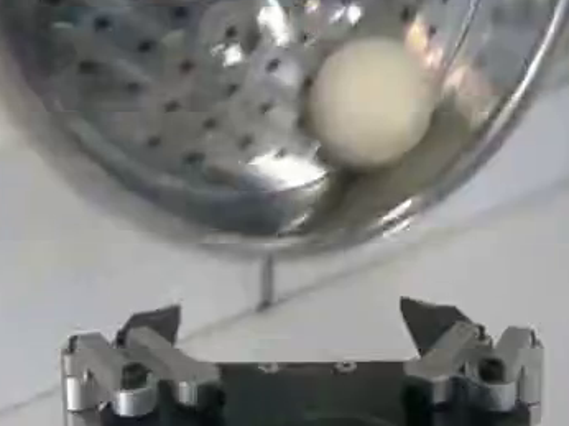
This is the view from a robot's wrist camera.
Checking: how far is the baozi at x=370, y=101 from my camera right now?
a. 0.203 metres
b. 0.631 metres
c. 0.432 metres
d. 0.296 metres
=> d
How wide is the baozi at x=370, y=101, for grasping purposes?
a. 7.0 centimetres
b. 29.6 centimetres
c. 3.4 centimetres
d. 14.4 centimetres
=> a
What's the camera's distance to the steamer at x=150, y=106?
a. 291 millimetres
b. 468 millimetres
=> a
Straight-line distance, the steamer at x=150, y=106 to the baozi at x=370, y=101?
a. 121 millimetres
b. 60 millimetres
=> a
